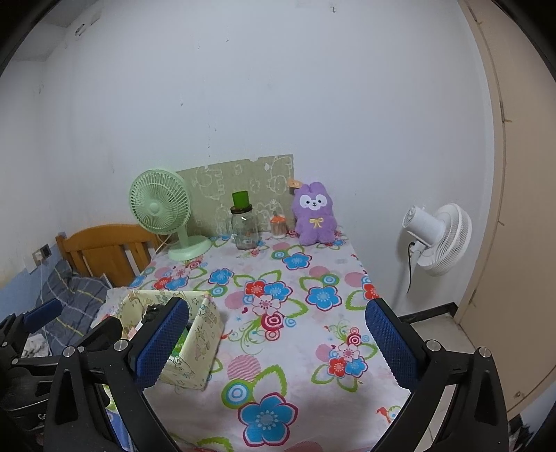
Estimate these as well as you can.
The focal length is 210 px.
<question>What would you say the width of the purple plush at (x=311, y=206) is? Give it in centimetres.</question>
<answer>12.3 centimetres</answer>
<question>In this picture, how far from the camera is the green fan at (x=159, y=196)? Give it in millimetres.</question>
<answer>554 millimetres</answer>
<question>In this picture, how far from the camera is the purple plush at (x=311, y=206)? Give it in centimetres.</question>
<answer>68.7 centimetres</answer>
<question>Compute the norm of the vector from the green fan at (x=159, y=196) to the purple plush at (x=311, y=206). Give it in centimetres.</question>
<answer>47.8 centimetres</answer>
